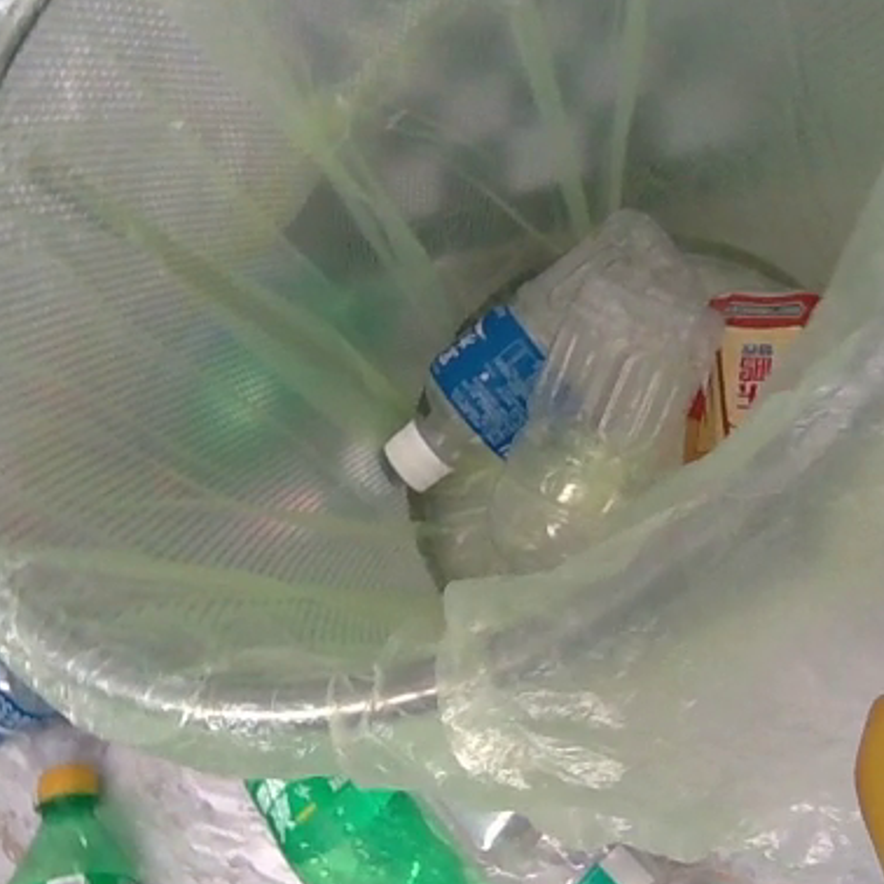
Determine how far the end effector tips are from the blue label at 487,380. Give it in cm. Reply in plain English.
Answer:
From the fingertips, the distance to the blue label at 487,380 comes to 32.8 centimetres.
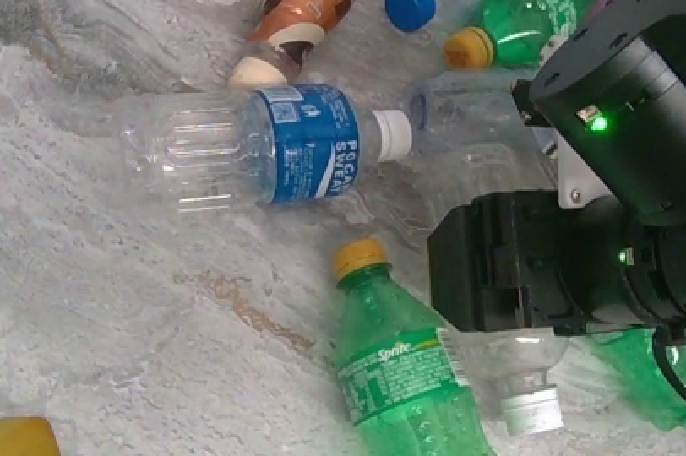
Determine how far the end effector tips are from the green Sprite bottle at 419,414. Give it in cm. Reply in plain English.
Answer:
From the fingertips, the distance to the green Sprite bottle at 419,414 comes to 22.8 centimetres.
